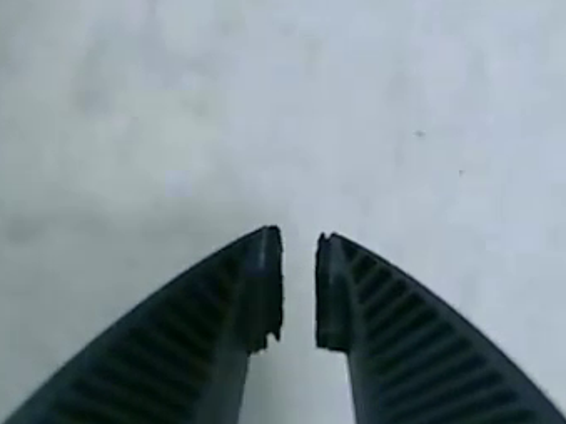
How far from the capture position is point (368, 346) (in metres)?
0.106

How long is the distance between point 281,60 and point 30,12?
0.055 metres

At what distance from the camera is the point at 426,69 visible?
15.0 centimetres

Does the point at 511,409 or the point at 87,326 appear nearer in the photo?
the point at 511,409

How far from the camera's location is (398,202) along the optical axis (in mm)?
146

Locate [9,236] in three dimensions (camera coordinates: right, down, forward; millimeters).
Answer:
(-54, 4, 154)

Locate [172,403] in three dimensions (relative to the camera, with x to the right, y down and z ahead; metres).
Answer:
(-0.013, 0.023, 0.096)

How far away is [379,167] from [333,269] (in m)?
0.035

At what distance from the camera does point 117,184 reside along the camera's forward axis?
0.154m

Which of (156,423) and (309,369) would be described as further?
(309,369)

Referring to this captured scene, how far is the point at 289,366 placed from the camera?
14.3cm

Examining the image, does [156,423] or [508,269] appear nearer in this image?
[156,423]

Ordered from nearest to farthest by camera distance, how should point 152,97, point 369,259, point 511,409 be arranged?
1. point 511,409
2. point 369,259
3. point 152,97

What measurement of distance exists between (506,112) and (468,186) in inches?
0.68

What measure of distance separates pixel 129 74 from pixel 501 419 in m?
0.104

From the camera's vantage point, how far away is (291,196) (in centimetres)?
14.9

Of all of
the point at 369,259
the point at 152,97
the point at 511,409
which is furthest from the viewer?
the point at 152,97

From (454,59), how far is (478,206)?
31mm

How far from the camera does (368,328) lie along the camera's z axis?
0.356 ft

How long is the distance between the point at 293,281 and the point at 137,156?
1.59 inches

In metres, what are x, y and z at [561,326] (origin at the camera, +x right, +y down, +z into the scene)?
(0.052, 0.021, 0.139)

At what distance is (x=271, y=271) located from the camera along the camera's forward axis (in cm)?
12.2

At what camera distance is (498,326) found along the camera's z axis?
140 millimetres
